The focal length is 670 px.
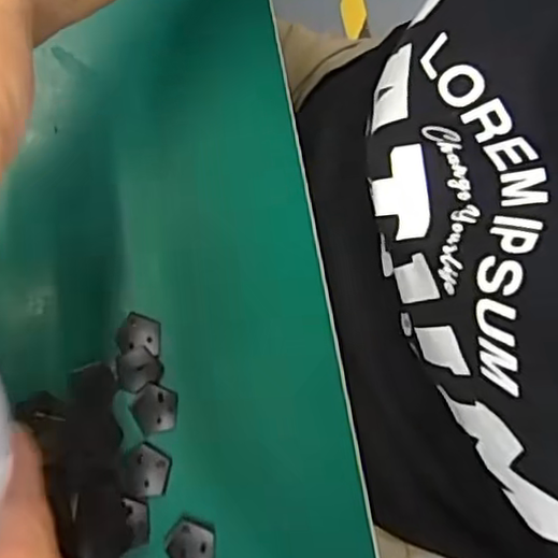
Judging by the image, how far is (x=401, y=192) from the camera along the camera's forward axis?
23.9 cm

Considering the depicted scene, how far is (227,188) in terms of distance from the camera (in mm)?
308

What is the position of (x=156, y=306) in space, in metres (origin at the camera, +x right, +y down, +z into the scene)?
(-0.053, 0.011, 0.291)

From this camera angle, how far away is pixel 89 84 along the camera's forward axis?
0.940 feet

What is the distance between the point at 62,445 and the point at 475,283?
165 millimetres

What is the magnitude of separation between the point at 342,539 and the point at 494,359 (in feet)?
0.38

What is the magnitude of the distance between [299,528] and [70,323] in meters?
0.12

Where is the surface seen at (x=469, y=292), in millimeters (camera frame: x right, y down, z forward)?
(51, 2, 212)

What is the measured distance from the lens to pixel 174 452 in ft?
0.93

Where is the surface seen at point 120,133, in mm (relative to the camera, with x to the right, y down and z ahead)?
(-72, -66, 296)

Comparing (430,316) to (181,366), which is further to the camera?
(181,366)

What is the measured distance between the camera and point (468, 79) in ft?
0.70

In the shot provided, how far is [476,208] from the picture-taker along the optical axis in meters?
0.22

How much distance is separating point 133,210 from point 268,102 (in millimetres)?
81

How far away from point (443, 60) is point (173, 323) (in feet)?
0.49

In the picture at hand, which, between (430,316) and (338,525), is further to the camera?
(338,525)

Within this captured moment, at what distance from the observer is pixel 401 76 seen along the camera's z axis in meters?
0.23

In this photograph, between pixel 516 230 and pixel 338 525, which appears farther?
pixel 338 525

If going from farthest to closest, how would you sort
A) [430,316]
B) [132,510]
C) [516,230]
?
1. [132,510]
2. [430,316]
3. [516,230]

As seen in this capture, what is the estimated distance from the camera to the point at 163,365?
0.28 metres

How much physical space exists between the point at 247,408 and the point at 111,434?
5.6cm

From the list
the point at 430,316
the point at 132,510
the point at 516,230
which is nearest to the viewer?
the point at 516,230

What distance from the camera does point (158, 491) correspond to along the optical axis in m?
0.28
